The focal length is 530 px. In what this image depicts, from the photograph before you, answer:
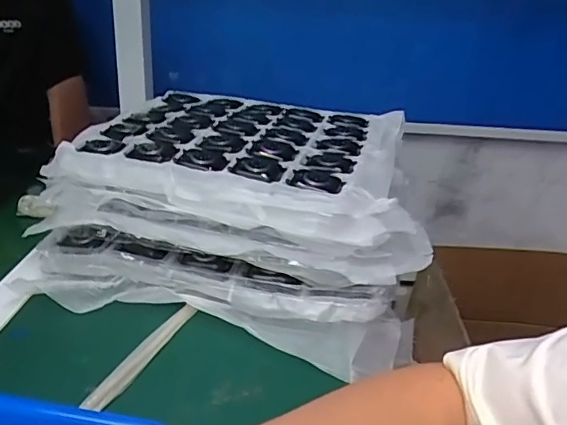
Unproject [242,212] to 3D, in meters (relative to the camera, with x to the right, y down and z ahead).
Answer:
(-0.035, 0.000, 0.447)

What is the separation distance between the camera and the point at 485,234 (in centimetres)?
125.9

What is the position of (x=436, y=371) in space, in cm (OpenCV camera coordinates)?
(9.5, 10.0, 34.5)

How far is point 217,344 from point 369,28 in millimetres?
418

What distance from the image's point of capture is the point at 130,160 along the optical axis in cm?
48.1

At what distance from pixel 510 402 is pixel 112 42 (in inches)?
25.79

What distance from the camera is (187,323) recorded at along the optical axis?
42.3 centimetres

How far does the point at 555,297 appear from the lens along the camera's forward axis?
39.62 inches

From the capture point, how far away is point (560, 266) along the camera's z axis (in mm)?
979

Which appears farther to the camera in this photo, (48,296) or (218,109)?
(218,109)

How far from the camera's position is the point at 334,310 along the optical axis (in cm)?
43.5

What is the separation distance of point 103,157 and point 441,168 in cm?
81.0

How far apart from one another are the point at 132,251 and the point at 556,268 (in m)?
0.79

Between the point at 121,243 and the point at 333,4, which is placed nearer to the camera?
the point at 121,243

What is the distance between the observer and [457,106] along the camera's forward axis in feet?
2.82

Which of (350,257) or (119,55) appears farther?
(119,55)

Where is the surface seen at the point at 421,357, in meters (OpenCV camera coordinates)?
(0.253, 0.270, 1.012)

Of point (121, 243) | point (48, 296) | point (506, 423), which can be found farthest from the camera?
point (121, 243)

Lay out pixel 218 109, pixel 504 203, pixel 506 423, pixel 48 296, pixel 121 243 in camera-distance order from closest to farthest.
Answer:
pixel 506 423 < pixel 48 296 < pixel 121 243 < pixel 218 109 < pixel 504 203

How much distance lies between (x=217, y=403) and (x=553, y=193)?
39.47 inches

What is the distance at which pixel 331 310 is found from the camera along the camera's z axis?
43.4 centimetres

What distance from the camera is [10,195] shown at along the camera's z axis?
1.18 metres

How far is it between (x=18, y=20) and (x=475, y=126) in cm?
91.0
